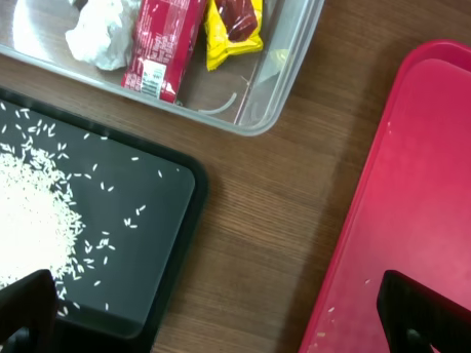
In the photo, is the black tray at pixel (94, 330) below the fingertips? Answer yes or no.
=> yes
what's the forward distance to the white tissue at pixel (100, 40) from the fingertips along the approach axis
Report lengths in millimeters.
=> 185
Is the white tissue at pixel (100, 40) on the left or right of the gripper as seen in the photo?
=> left
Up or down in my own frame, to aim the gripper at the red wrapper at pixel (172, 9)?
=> up
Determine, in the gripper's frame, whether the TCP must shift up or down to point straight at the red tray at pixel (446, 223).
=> down
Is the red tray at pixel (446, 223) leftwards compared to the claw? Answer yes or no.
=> no
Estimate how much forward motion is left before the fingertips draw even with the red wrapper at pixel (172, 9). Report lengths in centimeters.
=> 21
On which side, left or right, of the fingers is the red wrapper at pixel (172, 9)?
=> left
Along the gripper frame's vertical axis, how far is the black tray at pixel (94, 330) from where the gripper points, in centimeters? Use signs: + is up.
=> -18
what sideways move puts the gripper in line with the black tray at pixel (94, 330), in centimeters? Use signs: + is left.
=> 11
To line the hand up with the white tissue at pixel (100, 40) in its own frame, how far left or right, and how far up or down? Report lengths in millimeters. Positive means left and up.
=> (87, 50)
